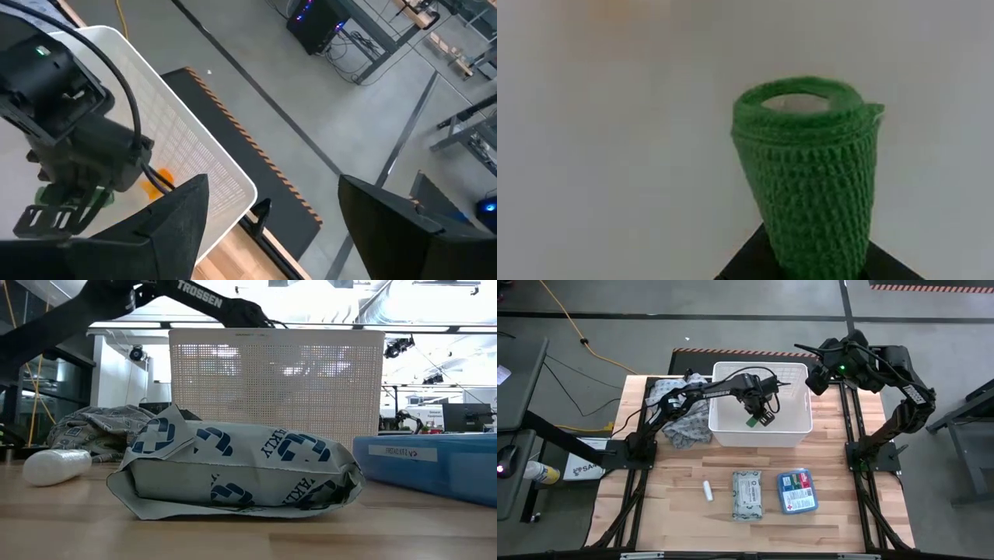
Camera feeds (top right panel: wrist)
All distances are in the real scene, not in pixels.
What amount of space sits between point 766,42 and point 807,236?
0.084 metres

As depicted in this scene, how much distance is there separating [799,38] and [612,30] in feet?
0.194

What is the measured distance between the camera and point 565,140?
0.139 meters

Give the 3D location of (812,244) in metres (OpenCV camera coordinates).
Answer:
(0.012, 0.018, 0.073)

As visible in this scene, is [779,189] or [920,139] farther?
[920,139]

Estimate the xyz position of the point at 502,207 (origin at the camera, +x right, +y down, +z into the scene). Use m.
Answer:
(-0.078, 0.022, 0.139)

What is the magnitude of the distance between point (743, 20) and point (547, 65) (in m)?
0.062

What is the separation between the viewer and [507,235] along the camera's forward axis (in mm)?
140

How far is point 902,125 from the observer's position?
14.8cm

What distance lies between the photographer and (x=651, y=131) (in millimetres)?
141

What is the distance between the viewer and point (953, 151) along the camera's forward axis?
152 millimetres

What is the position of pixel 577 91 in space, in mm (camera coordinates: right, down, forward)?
(-52, -15, 137)

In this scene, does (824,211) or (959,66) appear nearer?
(824,211)

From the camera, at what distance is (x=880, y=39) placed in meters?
0.144

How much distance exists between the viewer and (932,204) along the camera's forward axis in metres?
0.153

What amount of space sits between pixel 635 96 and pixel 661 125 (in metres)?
0.012

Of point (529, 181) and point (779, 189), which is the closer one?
point (779, 189)

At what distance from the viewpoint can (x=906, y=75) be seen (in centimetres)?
14.6

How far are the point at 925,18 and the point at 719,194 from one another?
9.4cm

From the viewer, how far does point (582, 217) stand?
14.2 cm

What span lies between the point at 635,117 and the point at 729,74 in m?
0.034
